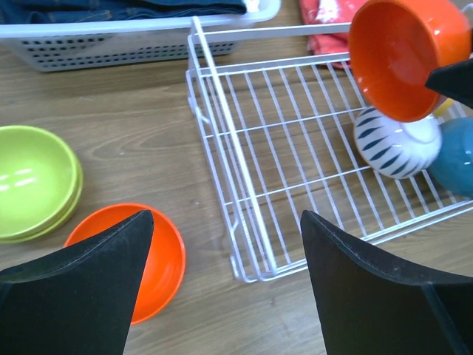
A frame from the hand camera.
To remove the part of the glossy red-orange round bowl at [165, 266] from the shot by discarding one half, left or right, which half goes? left
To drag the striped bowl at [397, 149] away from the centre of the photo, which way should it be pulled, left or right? right
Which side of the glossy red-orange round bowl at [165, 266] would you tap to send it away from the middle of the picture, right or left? right
